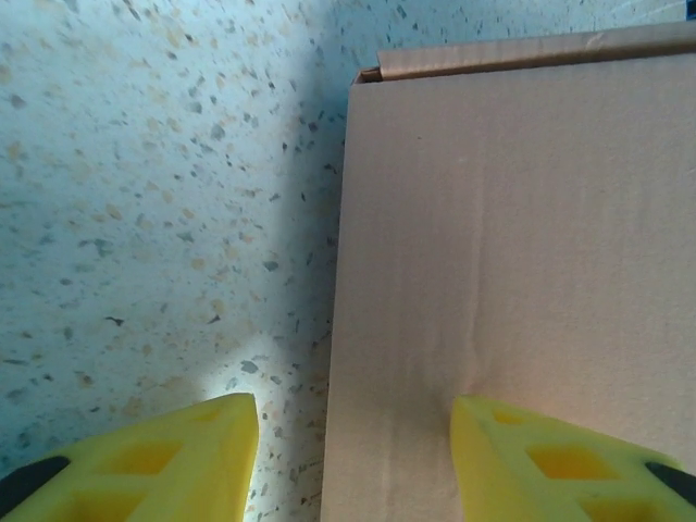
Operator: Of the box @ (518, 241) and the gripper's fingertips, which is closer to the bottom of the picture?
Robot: The gripper's fingertips.
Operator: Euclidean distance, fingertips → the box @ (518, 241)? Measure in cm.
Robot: 5.1 centimetres.
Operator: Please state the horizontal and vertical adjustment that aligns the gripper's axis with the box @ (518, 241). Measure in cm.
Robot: Right by 3.4 centimetres; up by 3.6 centimetres.
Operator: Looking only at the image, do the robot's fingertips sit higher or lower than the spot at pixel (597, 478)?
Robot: Higher.
